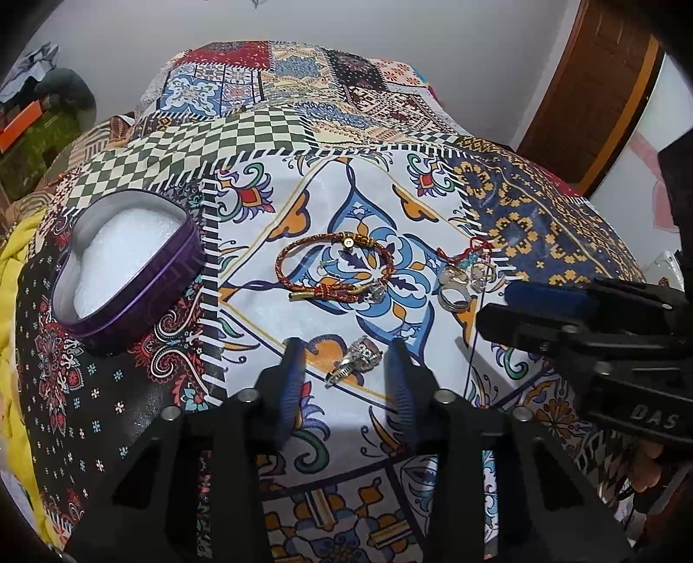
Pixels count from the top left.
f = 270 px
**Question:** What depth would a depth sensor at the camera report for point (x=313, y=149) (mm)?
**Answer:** 188 mm

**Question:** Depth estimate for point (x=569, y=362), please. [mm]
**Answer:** 70 mm

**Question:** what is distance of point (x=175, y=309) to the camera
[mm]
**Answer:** 123 mm

